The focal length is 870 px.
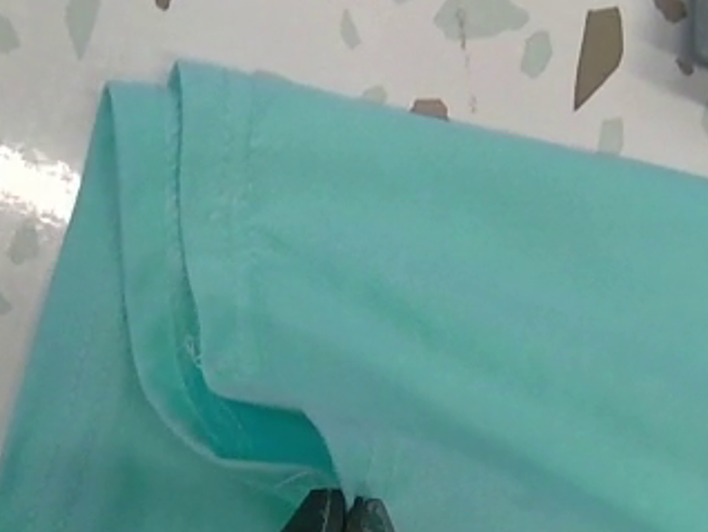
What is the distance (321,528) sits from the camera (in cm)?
11.9

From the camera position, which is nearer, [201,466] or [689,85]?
[201,466]

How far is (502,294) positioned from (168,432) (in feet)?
0.26

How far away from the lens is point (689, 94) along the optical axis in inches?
8.67

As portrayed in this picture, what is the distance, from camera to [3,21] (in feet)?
0.64

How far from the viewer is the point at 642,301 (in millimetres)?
201

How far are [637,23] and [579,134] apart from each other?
0.105 ft

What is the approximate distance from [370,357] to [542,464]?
0.04 metres

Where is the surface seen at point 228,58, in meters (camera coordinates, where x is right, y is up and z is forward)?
(-0.028, 0.046, 0.202)

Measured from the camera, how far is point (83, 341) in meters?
0.19

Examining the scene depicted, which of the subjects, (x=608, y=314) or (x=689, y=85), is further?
(x=689, y=85)

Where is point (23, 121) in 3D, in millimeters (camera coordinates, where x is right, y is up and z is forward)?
(-71, 30, 193)

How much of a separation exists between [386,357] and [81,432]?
2.66 inches

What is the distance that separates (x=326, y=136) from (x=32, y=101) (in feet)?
0.21

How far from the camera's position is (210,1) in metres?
0.20

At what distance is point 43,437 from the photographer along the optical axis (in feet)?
0.61

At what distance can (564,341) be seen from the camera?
0.20m

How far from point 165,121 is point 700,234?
0.13 meters

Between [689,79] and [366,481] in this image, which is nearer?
[366,481]

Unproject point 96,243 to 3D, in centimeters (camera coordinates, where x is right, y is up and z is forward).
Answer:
(-5.5, 0.4, 19.1)

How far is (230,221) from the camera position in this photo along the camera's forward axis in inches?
7.51
